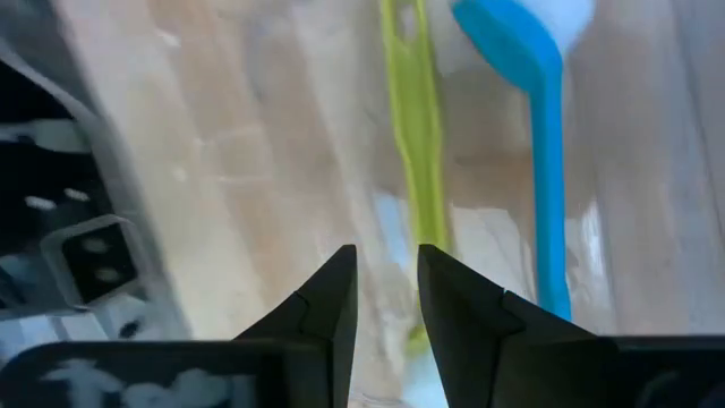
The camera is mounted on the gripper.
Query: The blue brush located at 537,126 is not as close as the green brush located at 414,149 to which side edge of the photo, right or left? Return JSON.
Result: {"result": "left"}
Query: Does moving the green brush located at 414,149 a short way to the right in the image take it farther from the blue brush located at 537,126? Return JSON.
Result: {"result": "no"}
